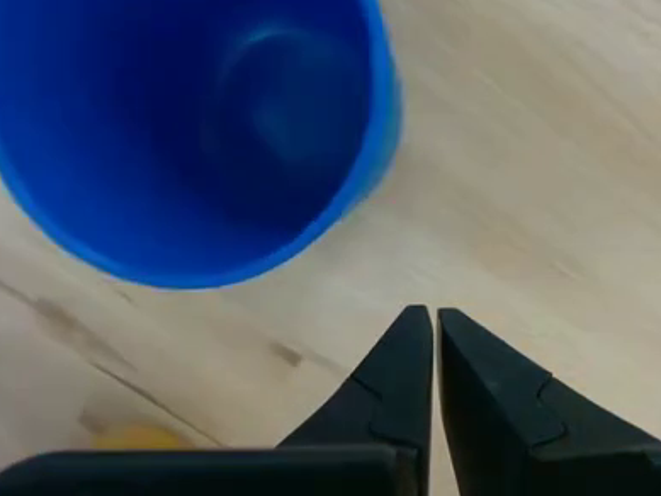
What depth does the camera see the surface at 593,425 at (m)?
0.061 m.
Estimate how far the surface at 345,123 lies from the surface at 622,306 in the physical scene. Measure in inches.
4.7 in.
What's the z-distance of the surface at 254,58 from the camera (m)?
0.190 m.
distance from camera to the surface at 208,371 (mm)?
389 mm.
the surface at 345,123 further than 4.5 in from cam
Yes.
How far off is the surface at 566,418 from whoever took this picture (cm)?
6.3 cm.
